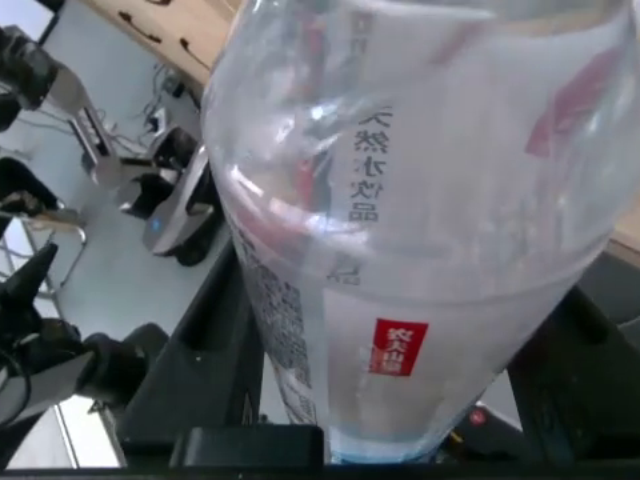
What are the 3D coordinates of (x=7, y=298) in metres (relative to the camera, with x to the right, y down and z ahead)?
(-0.360, 0.067, 0.513)

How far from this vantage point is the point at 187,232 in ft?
5.38

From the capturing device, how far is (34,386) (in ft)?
1.73

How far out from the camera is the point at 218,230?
1.72 metres

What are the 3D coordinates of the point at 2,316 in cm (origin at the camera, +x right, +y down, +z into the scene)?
(-36.2, 8.7, 50.7)

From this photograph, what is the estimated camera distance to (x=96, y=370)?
59.4cm

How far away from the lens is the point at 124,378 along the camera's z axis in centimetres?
62.3

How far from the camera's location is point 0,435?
53.3 cm

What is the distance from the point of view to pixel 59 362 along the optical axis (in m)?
0.55

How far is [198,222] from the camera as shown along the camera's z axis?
1645 mm

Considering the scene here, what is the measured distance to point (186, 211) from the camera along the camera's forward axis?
159.7 cm
